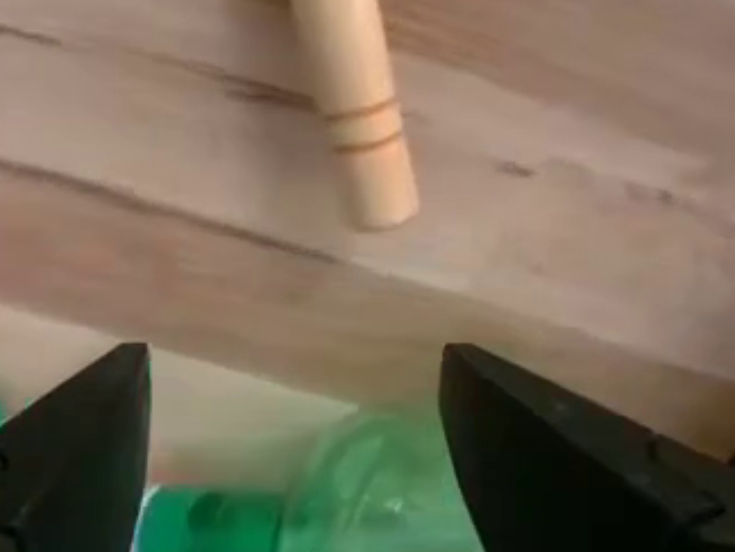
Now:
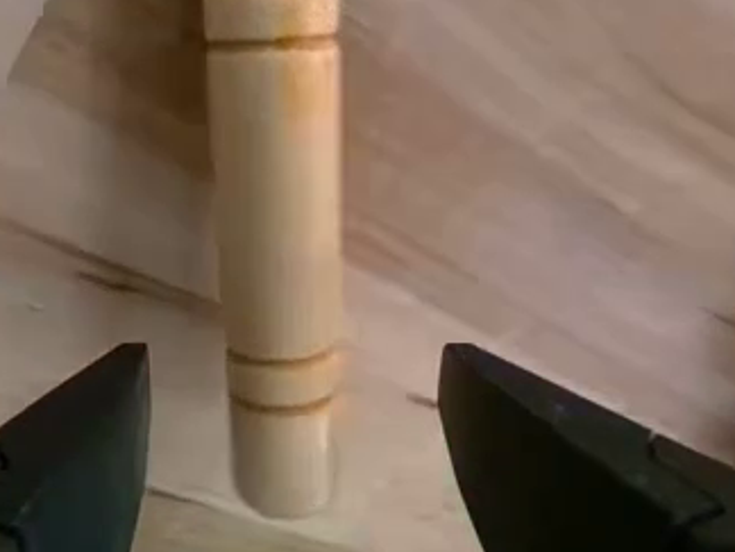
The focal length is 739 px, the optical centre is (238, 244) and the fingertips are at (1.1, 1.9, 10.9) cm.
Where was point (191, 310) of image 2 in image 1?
[308, 108]
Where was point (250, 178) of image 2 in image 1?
out of view
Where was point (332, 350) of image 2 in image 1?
[386, 105]
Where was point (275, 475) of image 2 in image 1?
[363, 200]
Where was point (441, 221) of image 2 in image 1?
[492, 14]
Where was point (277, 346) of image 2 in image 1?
[344, 102]
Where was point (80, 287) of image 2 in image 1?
[231, 101]
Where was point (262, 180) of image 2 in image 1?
out of view
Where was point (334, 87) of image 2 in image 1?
out of view
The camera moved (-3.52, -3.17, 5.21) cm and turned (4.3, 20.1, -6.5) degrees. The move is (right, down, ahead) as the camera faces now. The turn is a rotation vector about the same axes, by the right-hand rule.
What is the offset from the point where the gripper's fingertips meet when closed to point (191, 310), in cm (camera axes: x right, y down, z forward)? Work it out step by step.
In image 1: (308, 108)
Lens distortion: small
With the camera's turn undone = (308, 108) rotated by (-4.3, -20.1, 6.5) degrees = (58, 156)
Disparity in y = 156 - 310 = -154 px
Pixels from centre = 156 - 244 = -88 px
Depth = (focal length · move down - pixels from centre · move ahead) / disparity = (739 · (-3.17) - (-88) · 5.21) / (-154) = (-2342.63 - (-458.48)) / (-154) = -1884.15 / (-154) = 12.2 cm
Right of the camera = (x - centre x) · depth / focal length = (191 - 238) · 12.2 / 739 = -0.8 cm
Down from the camera = (y - centre y) · depth / focal length = (310 - 244) · 12.2 / 739 = 1.1 cm
Offset = (right, down, depth) - fingertips = (-0.8, 1.1, 12.2) - (1.1, 1.9, 10.9) = (-1.9, -0.8, 1.3) cm
Between the fingers? maybe
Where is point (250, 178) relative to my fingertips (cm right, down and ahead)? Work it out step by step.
In image 1: out of view, so can't triangulate
Depth by eye ≈ 9.4 cm
Right of the camera = (x - centre x) · depth / focal length = (250 - 238) · 9.4 / 739 = 0.2 cm
Down from the camera = (y - centre y) · depth / focal length = (178 - 244) · 9.4 / 739 = -0.8 cm
Offset = (right, down, depth) - fingertips = (0.2, -0.8, 9.4) - (1.1, 1.9, 10.9) = (-0.9, -2.7, -1.5) cm
Between the fingers? no
